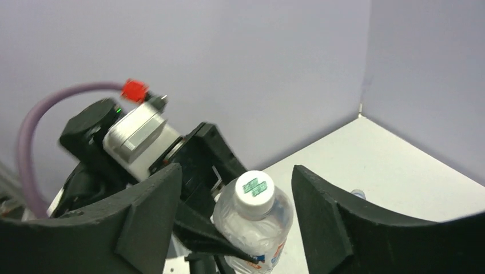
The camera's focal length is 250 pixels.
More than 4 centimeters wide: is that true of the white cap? No.
